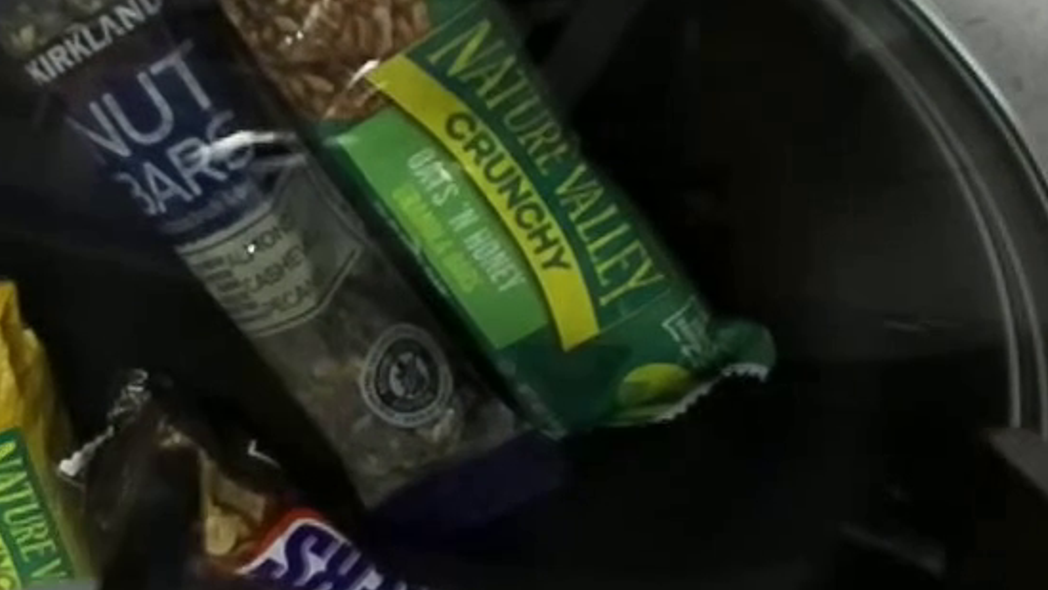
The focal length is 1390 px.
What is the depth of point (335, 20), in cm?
23.8
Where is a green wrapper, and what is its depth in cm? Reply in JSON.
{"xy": [375, 29], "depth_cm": 23.7}
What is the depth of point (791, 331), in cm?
27.9
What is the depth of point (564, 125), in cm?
24.5
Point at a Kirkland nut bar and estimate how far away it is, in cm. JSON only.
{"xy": [180, 128], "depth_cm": 25.0}
